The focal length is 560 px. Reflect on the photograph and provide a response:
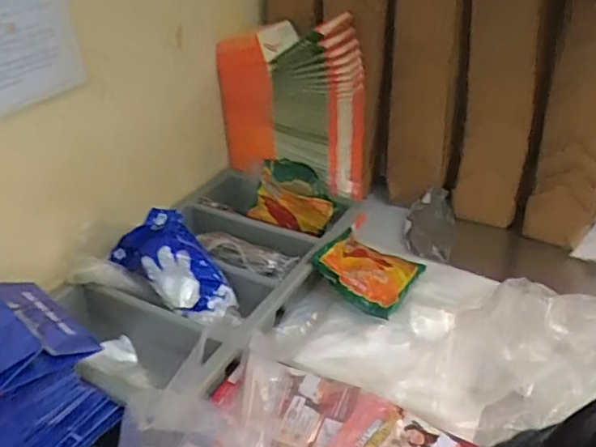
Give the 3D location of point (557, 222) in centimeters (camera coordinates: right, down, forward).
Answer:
(41.9, -0.2, 90.2)

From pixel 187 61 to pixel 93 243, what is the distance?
0.388 meters

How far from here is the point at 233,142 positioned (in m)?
1.039

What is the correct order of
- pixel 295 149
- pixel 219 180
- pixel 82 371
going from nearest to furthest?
pixel 82 371, pixel 295 149, pixel 219 180

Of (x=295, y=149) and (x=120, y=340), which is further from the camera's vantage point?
(x=295, y=149)

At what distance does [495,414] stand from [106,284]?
20.14 inches

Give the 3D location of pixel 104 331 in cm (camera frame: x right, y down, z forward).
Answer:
(-26.1, 14.6, 75.3)

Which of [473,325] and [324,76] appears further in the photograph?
[324,76]

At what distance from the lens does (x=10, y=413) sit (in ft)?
1.716

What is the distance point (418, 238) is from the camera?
100.8 centimetres

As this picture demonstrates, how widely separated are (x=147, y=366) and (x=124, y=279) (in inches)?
4.76

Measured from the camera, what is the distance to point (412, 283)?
820mm

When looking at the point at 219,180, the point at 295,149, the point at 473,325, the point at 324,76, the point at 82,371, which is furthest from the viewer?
the point at 219,180

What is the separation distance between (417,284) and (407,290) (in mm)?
30

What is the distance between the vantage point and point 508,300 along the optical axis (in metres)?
0.711

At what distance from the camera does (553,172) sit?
0.855 meters

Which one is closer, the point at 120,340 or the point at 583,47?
the point at 583,47

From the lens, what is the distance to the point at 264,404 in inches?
24.93

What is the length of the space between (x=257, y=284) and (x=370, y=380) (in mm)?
201

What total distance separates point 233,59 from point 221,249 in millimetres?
314

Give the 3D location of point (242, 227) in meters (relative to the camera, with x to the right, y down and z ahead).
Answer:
(-0.089, 0.006, 0.896)

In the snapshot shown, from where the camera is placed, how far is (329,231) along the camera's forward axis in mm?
891

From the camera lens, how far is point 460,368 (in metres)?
0.680
